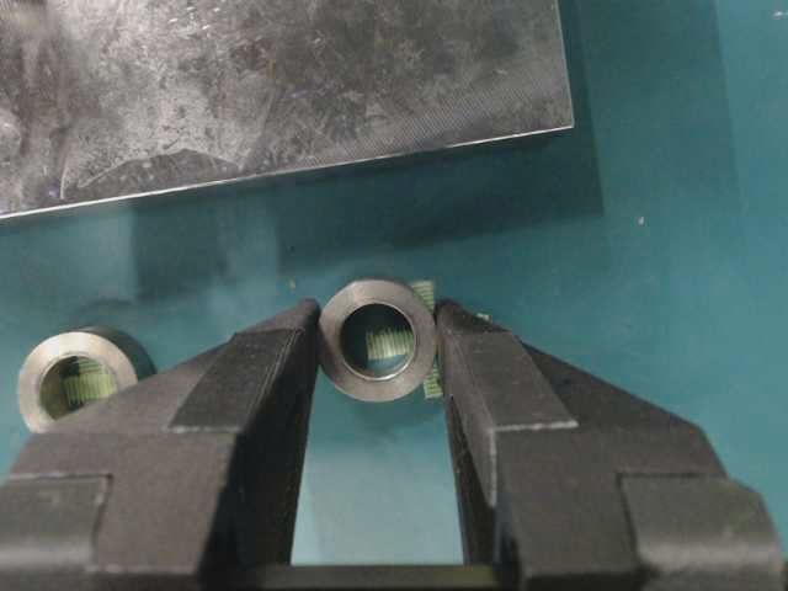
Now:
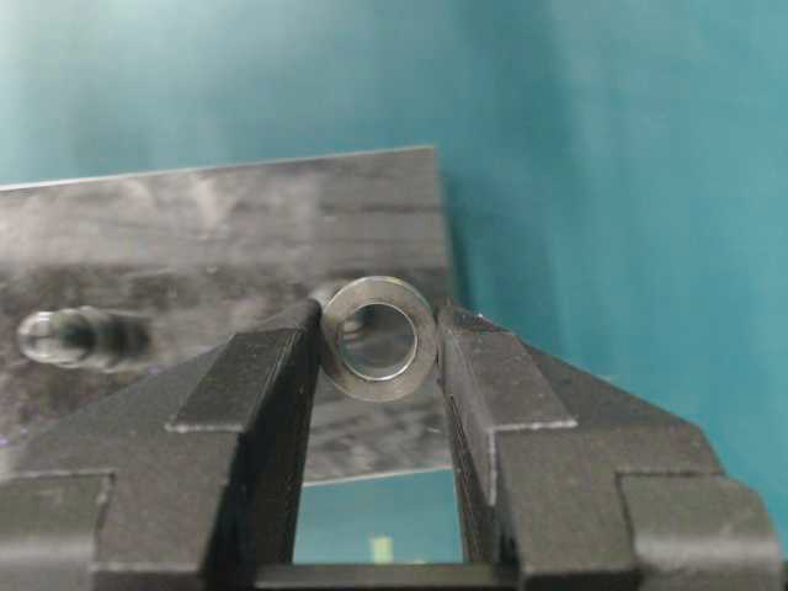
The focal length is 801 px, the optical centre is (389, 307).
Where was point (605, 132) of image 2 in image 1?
out of view
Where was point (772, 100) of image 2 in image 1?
out of view
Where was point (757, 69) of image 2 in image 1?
out of view
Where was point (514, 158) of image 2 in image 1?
out of view
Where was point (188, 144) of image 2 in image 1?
out of view
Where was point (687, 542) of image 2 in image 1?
on the gripper
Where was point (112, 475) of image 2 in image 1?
on the gripper
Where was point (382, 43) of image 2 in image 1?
out of view
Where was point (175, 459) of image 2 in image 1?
on the gripper
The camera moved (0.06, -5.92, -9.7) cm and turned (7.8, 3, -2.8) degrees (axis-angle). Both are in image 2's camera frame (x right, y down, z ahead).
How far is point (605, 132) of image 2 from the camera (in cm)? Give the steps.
Same point in image 1: out of view, so can't triangulate
Estimated depth ≈ 28.0 cm
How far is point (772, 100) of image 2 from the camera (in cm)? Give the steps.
Same point in image 1: out of view, so can't triangulate
Estimated depth ≈ 28.4 cm
